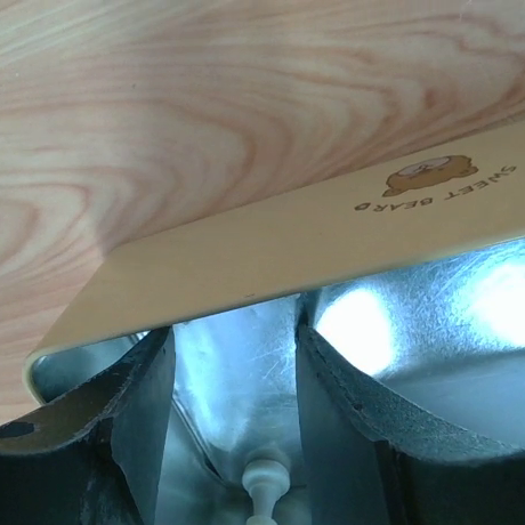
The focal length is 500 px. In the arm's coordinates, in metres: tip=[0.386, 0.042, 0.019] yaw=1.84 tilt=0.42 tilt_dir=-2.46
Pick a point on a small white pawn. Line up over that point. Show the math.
Small white pawn: at (265, 479)
Spot straight below the gripper: (237, 329)
Error right in the picture: about 0.013 m
Error up in the picture: about -0.063 m
Picture right, in the arm's axes = (cos(yaw), sin(yaw)) = (cos(1.84), sin(1.84)) = (-0.266, 0.964)
Picture up, in the arm's axes = (-sin(yaw), cos(yaw)) = (-0.964, -0.266)
Move = error right * picture right + error up * picture up = 0.013 * (-0.266, 0.964) + (-0.063) * (-0.964, -0.266) = (0.057, 0.029) m
New position = tip + move = (0.386, 0.042) + (0.057, 0.029) = (0.443, 0.071) m
Distance to move = sqrt(0.057^2 + 0.029^2) = 0.064 m
Lined up to begin with (within 0.02 m)? 0.064 >= 0.02, so no
